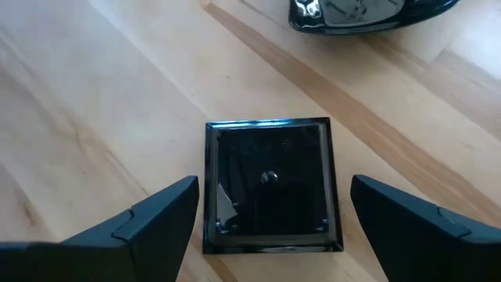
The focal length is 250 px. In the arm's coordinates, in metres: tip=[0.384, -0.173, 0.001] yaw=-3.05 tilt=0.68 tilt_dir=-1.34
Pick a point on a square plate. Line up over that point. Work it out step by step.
Square plate: pixel (272, 207)
Where the gripper would land: (281, 187)
Offset right in the picture ~ -0.005 m
Offset up in the picture ~ -0.009 m
Picture right, in the arm's axes = (cos(yaw), sin(yaw)) = (cos(-3.05), sin(-3.05)) = (-0.996, -0.091)
Picture up, in the arm's axes = (-sin(yaw), cos(yaw)) = (0.091, -0.996)
Move = offset right * picture right + offset up * picture up = -0.005 * (-0.996, -0.091) + (-0.009) * (0.091, -0.996) = (0.004, 0.009) m
Goal = tip + move = (0.384, -0.173) + (0.004, 0.009) = (0.388, -0.164) m
Length of the move = sqrt(0.004**2 + 0.009**2) = 0.010 m
Already lined up (within 0.02 m)? 0.010 < 0.02, so yes
